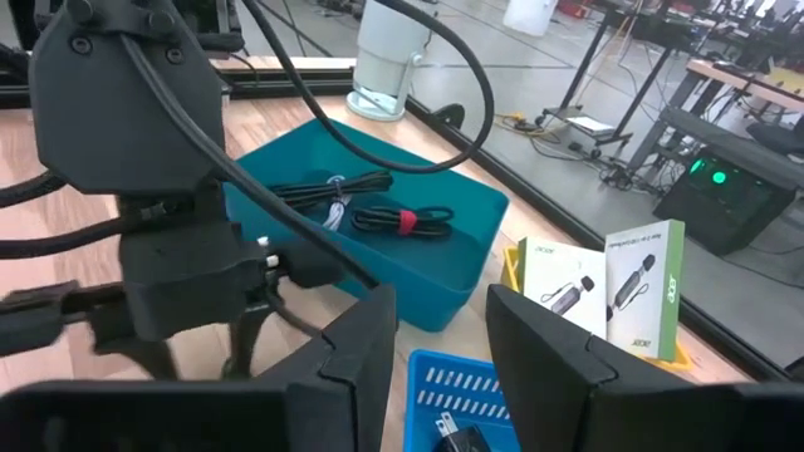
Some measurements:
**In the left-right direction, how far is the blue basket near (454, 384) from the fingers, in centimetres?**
2.5 centimetres to the right to line up with the blue basket near (454, 384).

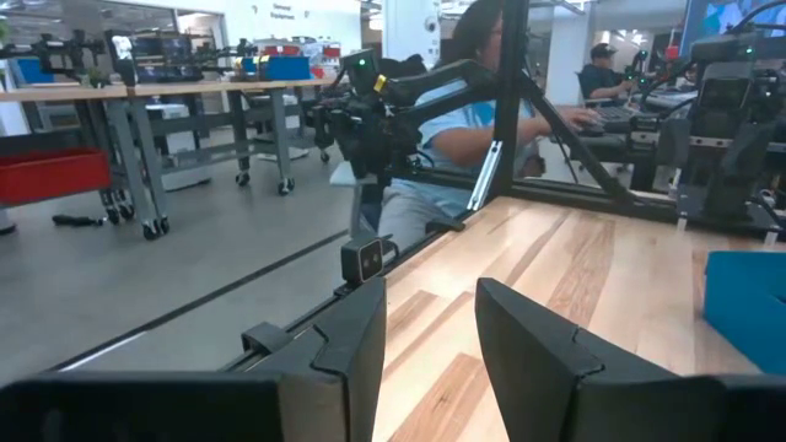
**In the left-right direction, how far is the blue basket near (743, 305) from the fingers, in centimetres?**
29.3 centimetres to the right to line up with the blue basket near (743, 305).

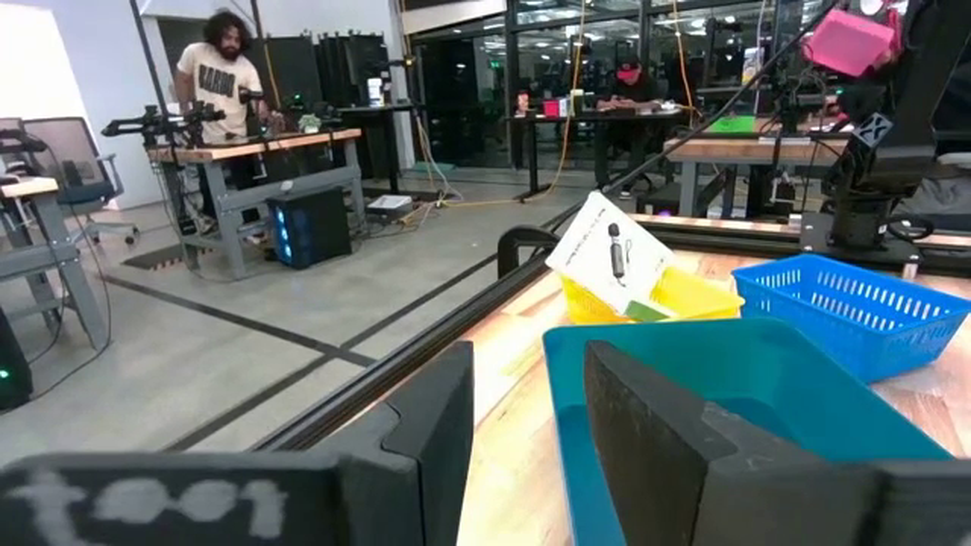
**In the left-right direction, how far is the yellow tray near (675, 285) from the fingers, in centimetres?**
18.4 centimetres to the right to line up with the yellow tray near (675, 285).

